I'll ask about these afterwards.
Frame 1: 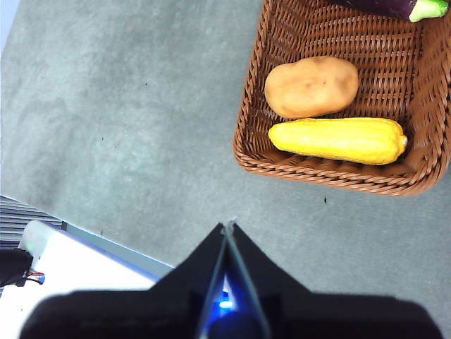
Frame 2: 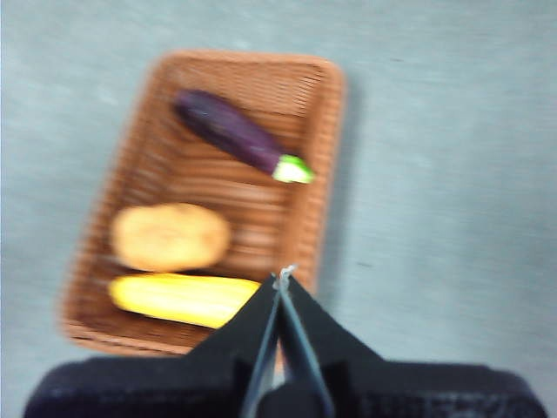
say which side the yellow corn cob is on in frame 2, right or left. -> left
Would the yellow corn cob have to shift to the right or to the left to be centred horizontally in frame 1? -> left
